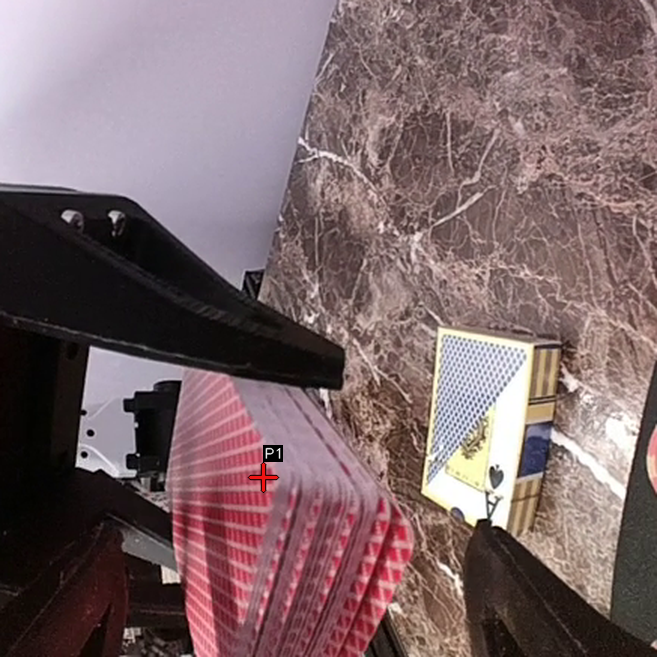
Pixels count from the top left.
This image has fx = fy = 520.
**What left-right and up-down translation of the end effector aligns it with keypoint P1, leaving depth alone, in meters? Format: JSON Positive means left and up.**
{"left_m": 0.005, "up_m": 0.035}

